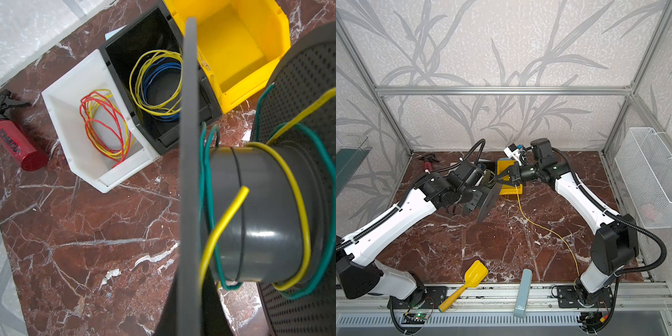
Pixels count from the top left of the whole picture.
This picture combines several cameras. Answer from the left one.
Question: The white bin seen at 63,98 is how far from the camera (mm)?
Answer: approx. 327 millimetres

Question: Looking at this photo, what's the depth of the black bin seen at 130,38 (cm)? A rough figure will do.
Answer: approx. 30 centimetres

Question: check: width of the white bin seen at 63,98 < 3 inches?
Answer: nope

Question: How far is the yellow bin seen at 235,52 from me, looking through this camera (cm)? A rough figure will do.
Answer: approx. 33 centimetres

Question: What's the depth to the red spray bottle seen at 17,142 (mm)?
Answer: approx. 363 millimetres

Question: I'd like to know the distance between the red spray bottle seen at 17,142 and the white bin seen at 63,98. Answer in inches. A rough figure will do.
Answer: approx. 5 inches

